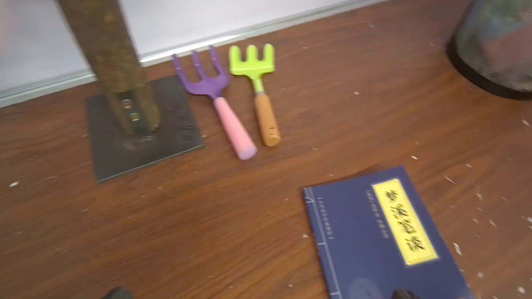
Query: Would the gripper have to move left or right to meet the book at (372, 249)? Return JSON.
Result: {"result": "right"}
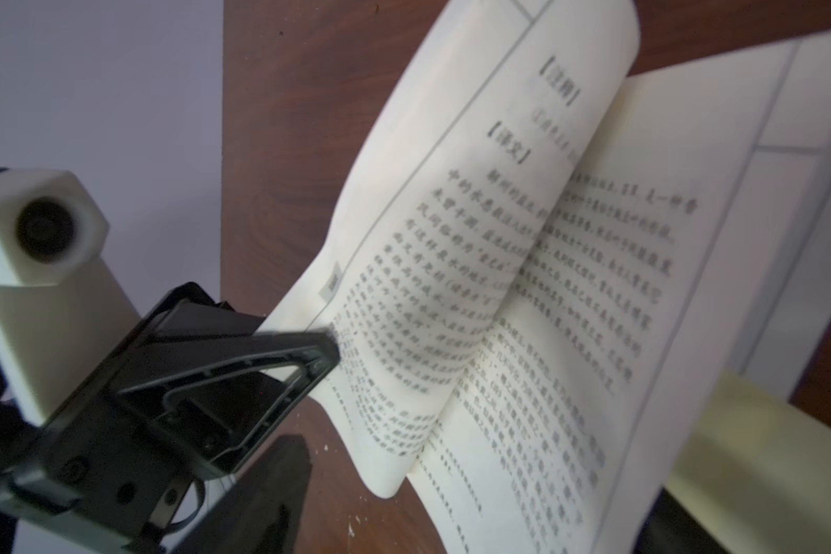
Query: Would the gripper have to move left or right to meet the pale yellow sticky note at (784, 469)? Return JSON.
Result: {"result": "right"}
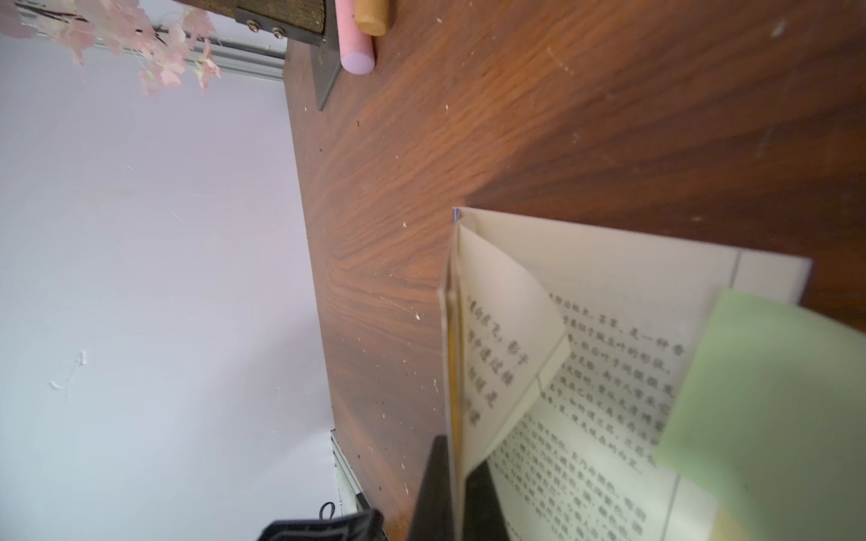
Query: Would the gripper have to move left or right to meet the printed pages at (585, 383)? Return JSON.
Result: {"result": "right"}
